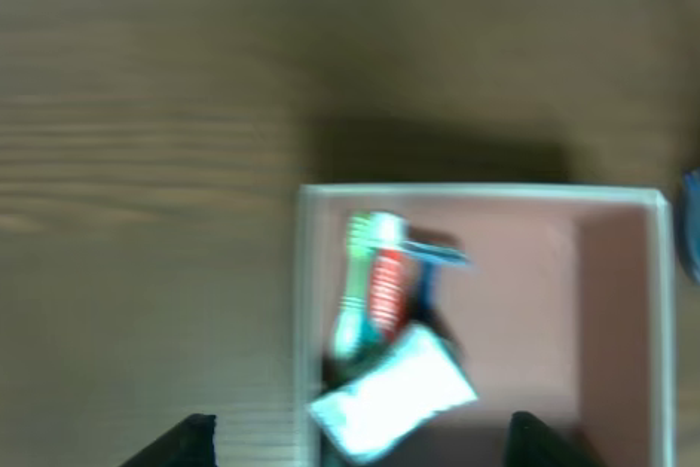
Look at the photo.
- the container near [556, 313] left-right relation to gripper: Right
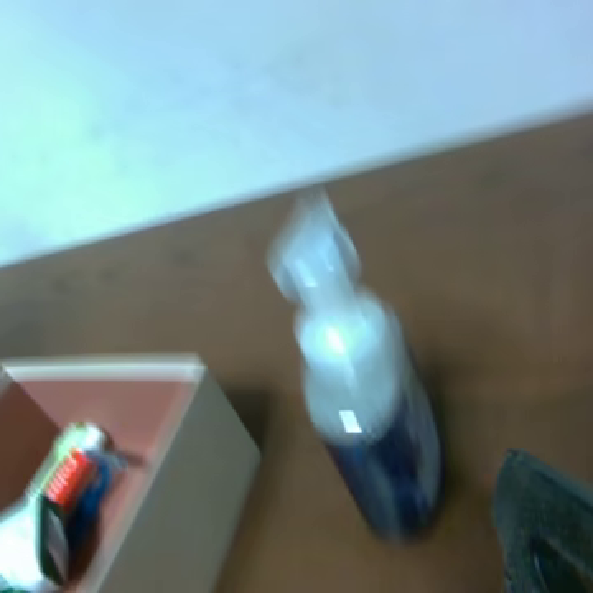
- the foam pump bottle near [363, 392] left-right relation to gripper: Right
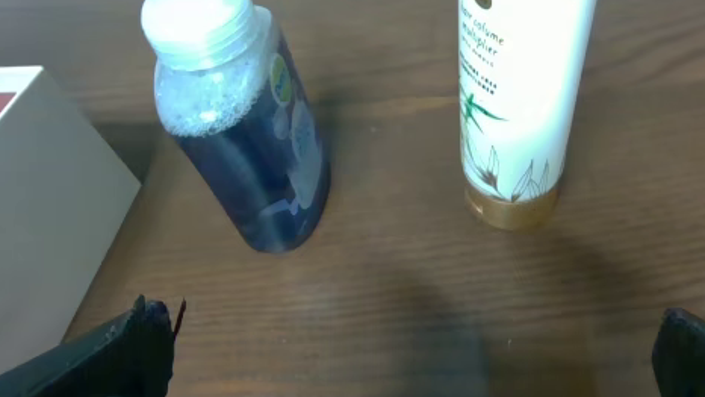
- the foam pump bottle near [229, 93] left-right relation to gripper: Left
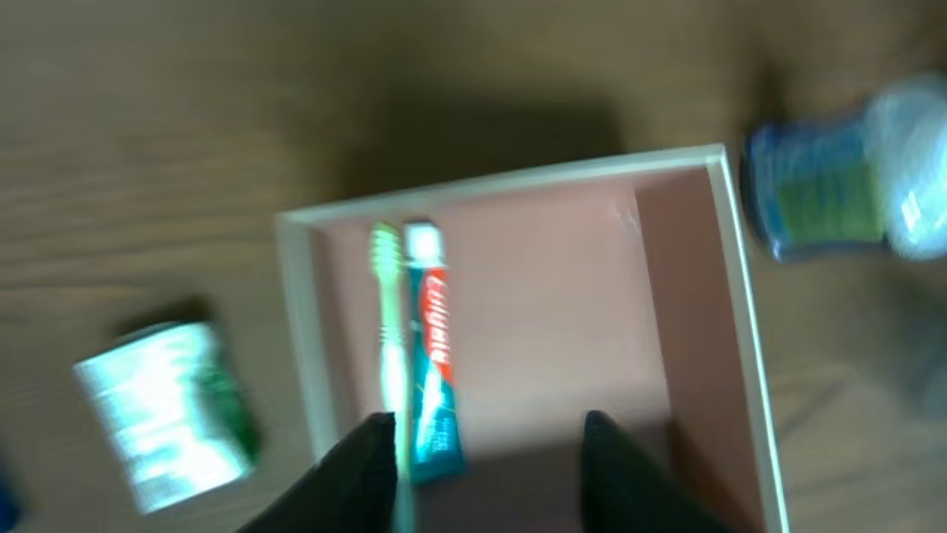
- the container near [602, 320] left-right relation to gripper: Right
